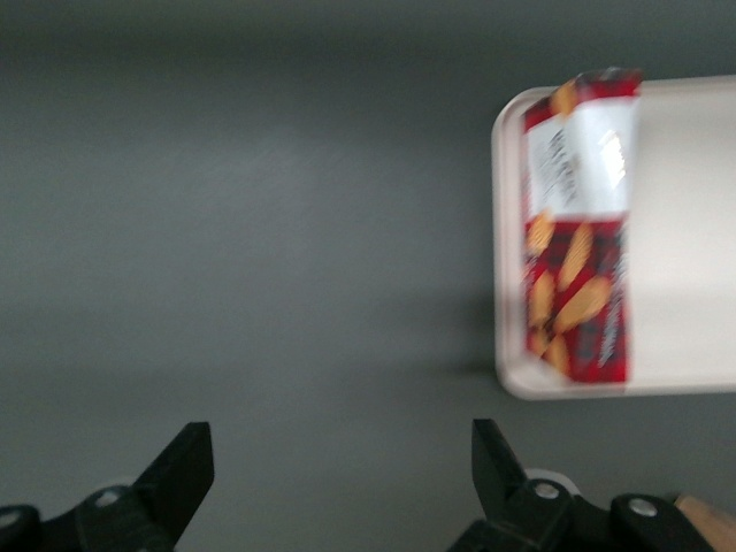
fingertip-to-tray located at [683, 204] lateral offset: 28.5 cm right
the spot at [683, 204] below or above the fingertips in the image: Above
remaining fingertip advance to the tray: 23.7 cm
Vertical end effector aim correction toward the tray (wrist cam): Up
